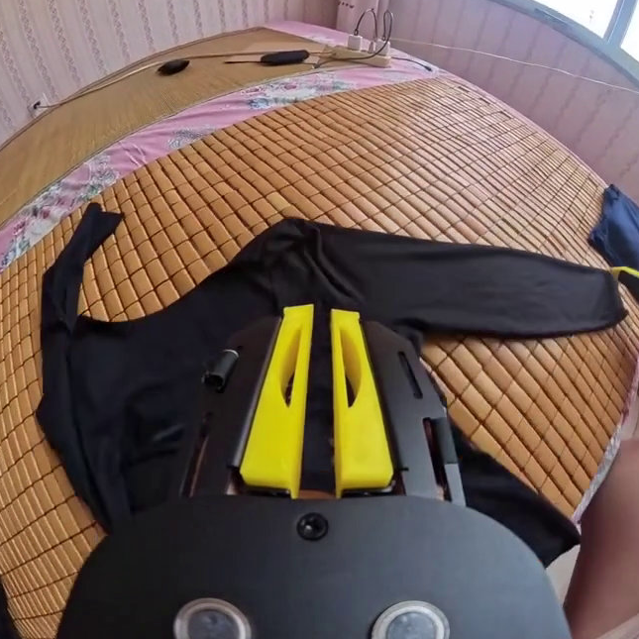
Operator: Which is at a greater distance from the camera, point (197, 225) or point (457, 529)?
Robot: point (197, 225)
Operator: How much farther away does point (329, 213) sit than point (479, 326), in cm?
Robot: 7.7
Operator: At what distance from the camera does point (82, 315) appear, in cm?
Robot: 30.4
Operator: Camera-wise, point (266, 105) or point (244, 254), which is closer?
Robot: point (244, 254)
